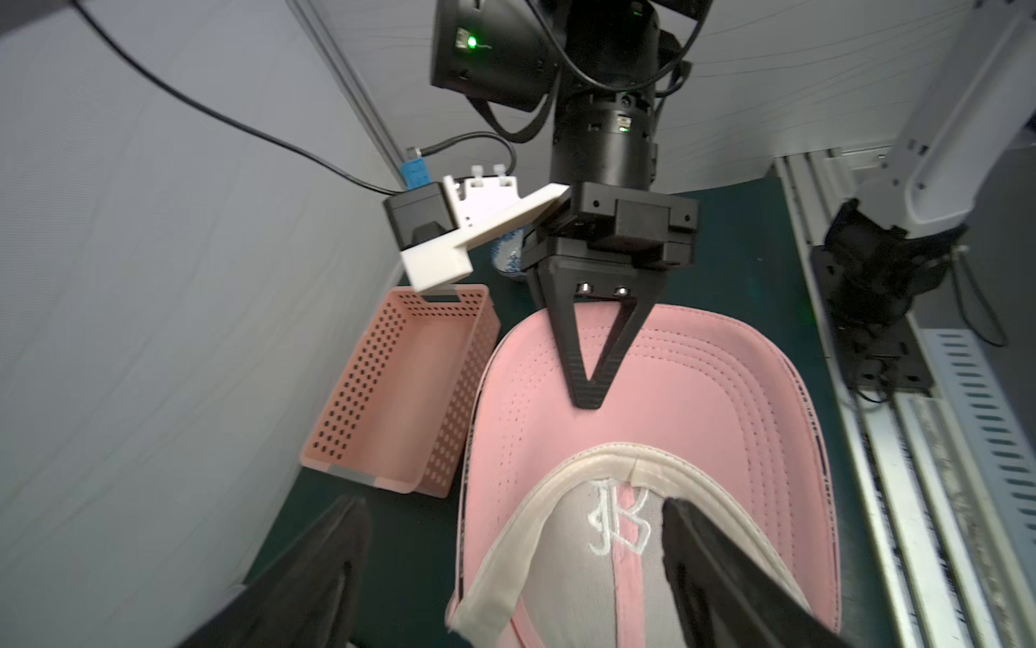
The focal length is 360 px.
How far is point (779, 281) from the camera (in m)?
0.496
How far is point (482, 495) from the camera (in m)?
0.172
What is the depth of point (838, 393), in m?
0.396
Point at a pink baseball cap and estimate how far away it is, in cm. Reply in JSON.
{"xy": [703, 428], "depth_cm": 18.6}
